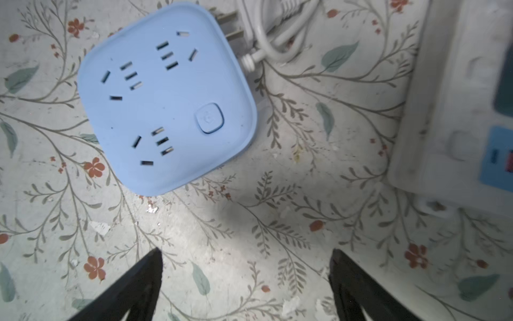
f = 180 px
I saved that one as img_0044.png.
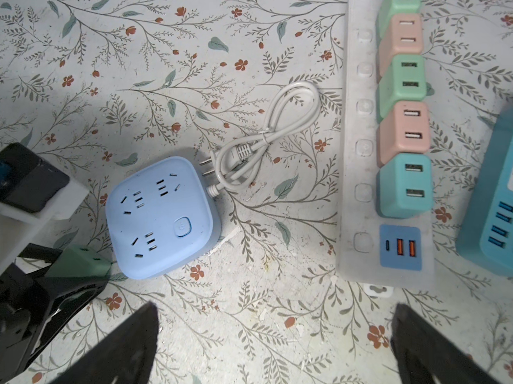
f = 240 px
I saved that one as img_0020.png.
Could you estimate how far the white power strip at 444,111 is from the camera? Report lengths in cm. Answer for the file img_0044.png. 10.8
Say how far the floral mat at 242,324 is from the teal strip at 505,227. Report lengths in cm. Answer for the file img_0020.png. 24.4
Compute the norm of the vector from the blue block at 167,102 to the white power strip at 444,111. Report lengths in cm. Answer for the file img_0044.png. 16.8
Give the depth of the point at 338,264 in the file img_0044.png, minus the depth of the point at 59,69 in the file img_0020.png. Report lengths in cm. -25.2
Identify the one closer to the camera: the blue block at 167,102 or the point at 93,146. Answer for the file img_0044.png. blue block at 167,102
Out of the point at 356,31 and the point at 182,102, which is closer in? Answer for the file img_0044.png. point at 182,102
